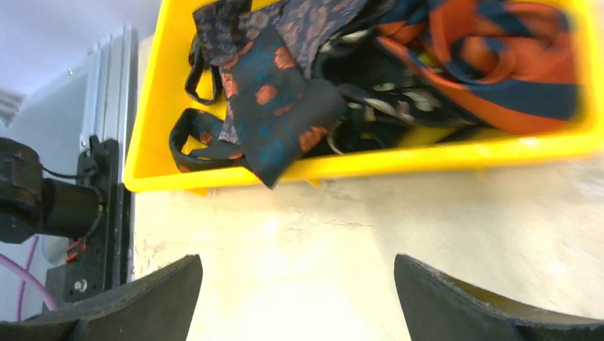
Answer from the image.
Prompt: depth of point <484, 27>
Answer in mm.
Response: Estimated at 204 millimetres.

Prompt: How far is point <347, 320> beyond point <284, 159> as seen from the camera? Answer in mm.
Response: Roughly 37 millimetres farther from the camera.

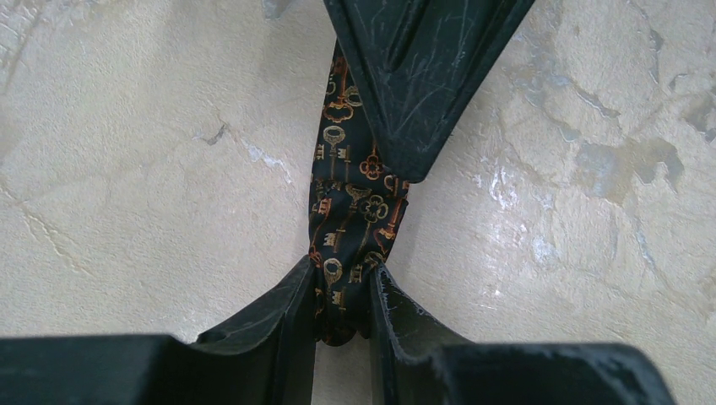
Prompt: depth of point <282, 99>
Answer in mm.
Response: Estimated at 165 millimetres.

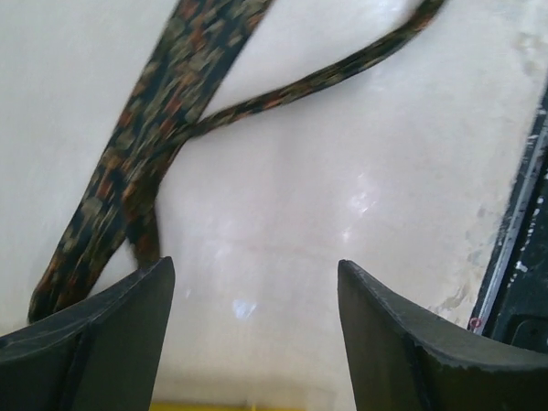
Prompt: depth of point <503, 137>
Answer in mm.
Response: Estimated at 272 millimetres.

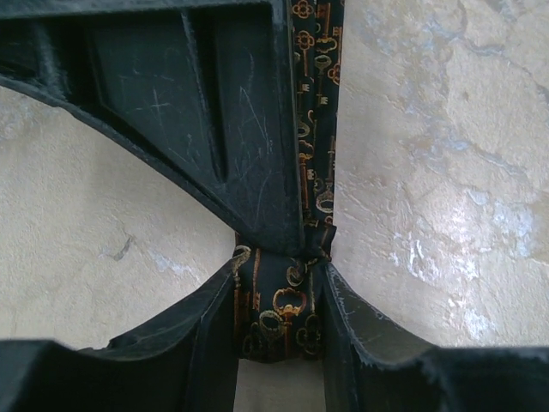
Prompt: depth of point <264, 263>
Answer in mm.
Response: Estimated at 128 millimetres.

